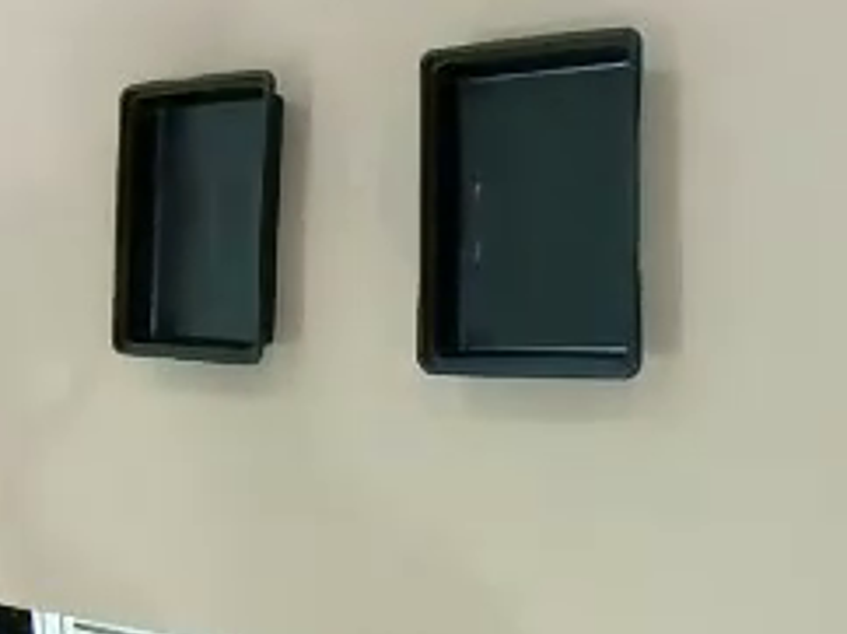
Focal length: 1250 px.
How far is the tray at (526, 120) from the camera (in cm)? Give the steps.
Physical size ≈ 12.8 cm
Edge pixels: (421, 203), (638, 203)
Apparent size = 638 − 421 = 217 px
Depth = focal length × physical size / apparent size = 1250 × 12.8 / 217 = 73.7 cm
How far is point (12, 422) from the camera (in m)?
0.97
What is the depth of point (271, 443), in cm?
83.2
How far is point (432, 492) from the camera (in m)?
0.77
